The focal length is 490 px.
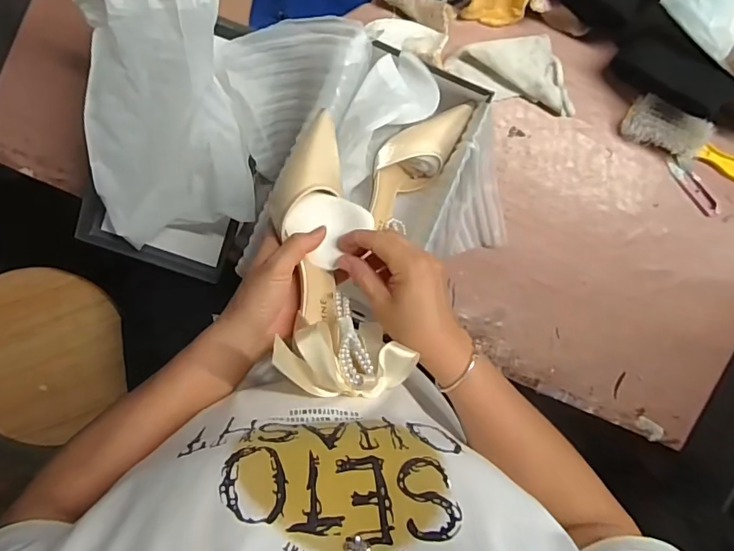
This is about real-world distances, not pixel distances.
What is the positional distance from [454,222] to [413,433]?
0.364 metres

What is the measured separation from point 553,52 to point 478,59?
3.74 inches

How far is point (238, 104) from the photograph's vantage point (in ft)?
1.829

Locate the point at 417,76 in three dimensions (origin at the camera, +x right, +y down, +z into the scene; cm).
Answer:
(5.3, -21.8, 54.3)

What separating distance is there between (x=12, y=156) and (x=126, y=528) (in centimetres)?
54.7

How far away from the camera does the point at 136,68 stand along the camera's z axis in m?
0.469

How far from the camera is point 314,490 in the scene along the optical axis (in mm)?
277

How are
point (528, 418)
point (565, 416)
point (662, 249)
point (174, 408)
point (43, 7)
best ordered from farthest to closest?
point (565, 416)
point (662, 249)
point (43, 7)
point (528, 418)
point (174, 408)

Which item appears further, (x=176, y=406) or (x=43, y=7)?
(x=43, y=7)

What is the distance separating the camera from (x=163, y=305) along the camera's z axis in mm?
606

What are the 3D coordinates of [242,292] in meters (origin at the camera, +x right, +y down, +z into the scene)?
(-0.108, 0.015, 0.413)

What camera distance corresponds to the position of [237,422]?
341 millimetres

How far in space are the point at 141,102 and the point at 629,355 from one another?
70.6 centimetres

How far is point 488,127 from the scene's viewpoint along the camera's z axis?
0.573 meters

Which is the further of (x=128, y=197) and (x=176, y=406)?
(x=128, y=197)

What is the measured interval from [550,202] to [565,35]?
0.669ft

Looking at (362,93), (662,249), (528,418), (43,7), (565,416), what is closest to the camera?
(528,418)

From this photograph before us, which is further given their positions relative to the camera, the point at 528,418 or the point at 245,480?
the point at 528,418

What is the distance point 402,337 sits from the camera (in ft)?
1.385

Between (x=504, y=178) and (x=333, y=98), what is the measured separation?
262mm

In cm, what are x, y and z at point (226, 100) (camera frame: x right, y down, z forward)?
(-16.4, -20.2, 55.5)

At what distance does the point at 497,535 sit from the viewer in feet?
0.876

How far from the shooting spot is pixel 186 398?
0.384 metres
